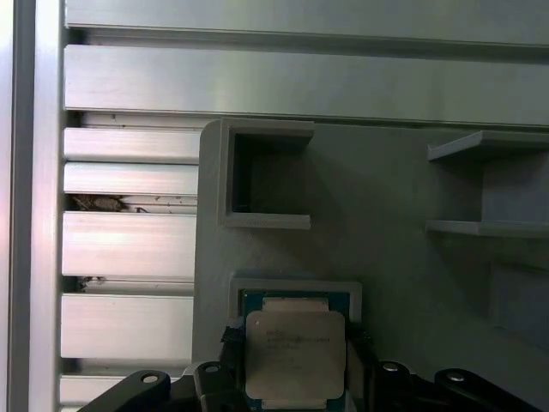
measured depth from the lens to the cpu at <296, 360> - 13.8 cm
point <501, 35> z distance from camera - 16.6 cm
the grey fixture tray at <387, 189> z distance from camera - 15.9 cm
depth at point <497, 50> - 16.7 cm
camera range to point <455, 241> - 16.0 cm
